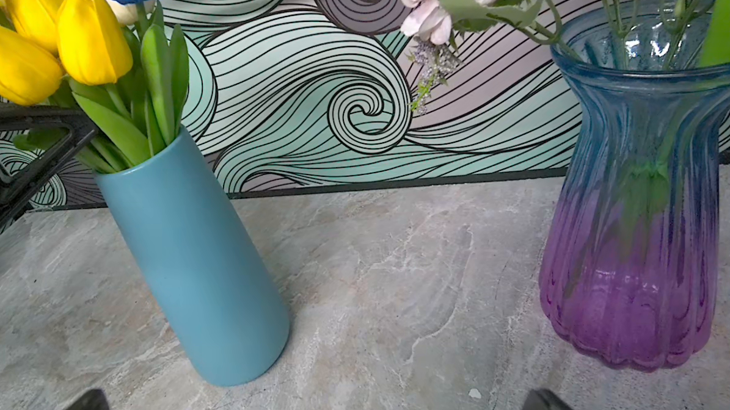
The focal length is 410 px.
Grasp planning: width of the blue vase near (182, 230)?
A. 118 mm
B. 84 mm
B. 84 mm
